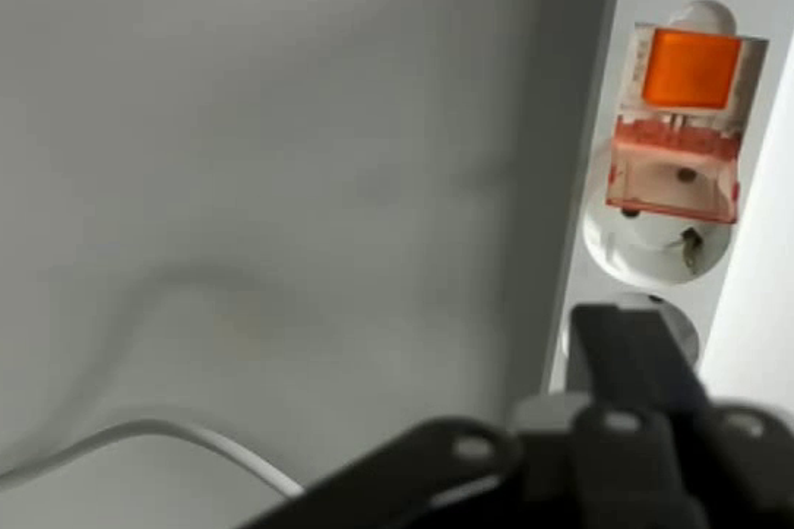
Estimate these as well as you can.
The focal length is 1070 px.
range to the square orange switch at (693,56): 27.5 cm
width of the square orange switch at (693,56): 2.2 cm
